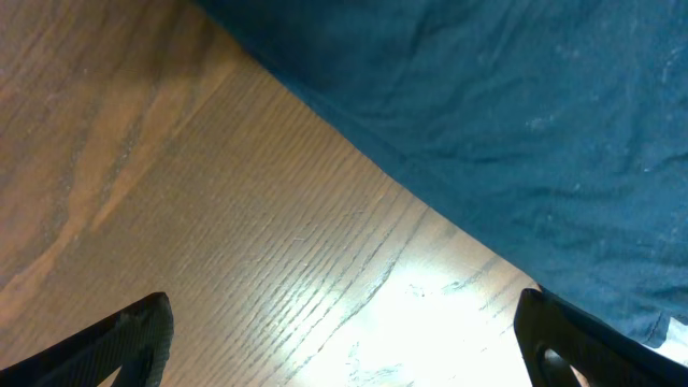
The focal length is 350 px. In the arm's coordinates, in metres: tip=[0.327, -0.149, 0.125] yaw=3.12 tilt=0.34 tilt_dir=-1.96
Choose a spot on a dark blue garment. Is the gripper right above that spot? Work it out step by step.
Dark blue garment: at (510, 101)
Spot straight below the gripper: (315, 223)
Offset right in the picture ≈ 0.116 m
Offset up in the picture ≈ 0.078 m
Picture right, in the arm's axes = (cos(yaw), sin(yaw)) = (cos(3.12), sin(3.12)) = (-1.000, 0.022)
Picture up, in the arm's axes = (-sin(yaw), cos(yaw)) = (-0.022, -1.000)
Move = offset right × picture right + offset up × picture up = 0.116 × (-1.000, 0.022) + 0.078 × (-0.022, -1.000) = (-0.118, -0.075) m
Goal = tip + move = (0.327, -0.149) + (-0.118, -0.075) = (0.209, -0.224) m
Length of the move = √((-0.118)² + (-0.075)²) = 0.140 m
Lined up (within 0.02 m)? 0.140 ≥ 0.02, so no
